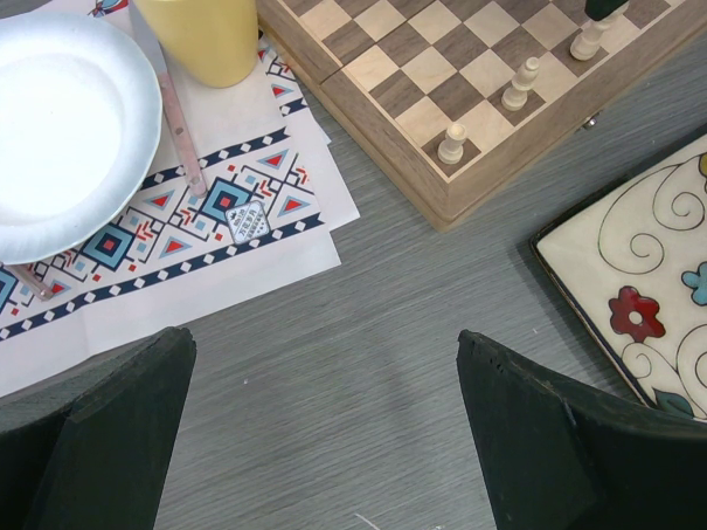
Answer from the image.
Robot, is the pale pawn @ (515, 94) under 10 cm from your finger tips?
no
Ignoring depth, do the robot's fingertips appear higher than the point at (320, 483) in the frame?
yes
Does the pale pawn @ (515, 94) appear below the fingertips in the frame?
no
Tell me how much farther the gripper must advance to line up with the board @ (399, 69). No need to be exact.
26 cm
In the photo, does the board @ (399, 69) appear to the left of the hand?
no
